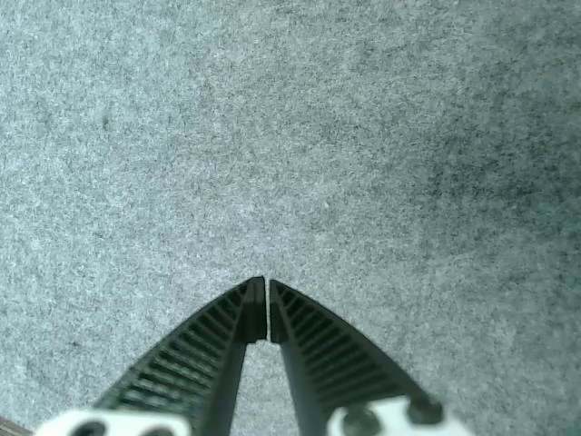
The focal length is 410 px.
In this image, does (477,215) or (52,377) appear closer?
(477,215)

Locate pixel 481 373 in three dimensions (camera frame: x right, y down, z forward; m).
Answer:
(0.103, 0.083, 0.220)

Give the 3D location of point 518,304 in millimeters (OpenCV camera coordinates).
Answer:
(121, 45, 216)

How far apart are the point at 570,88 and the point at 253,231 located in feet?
0.613

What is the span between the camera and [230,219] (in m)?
0.259

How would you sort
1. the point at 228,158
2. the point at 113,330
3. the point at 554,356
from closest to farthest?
the point at 554,356 < the point at 228,158 < the point at 113,330

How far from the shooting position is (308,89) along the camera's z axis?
244mm

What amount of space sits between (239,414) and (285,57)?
8.78 inches

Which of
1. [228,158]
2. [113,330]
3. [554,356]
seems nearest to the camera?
[554,356]

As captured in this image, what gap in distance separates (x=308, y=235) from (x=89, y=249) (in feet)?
0.517

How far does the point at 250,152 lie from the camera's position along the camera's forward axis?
0.255 metres

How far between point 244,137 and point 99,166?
0.109 metres

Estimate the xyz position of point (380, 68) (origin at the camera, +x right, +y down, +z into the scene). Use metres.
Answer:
(0.052, -0.085, 0.233)

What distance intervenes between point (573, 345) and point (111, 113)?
309mm

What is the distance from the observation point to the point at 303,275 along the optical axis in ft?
0.810

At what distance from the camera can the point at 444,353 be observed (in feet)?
0.742

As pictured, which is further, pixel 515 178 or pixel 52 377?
pixel 52 377

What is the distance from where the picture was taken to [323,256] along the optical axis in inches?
9.58

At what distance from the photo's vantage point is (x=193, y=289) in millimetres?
267

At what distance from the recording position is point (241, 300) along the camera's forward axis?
123 mm

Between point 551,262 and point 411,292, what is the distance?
0.071 meters

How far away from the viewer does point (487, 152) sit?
0.219m

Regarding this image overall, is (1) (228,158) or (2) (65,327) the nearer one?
(1) (228,158)
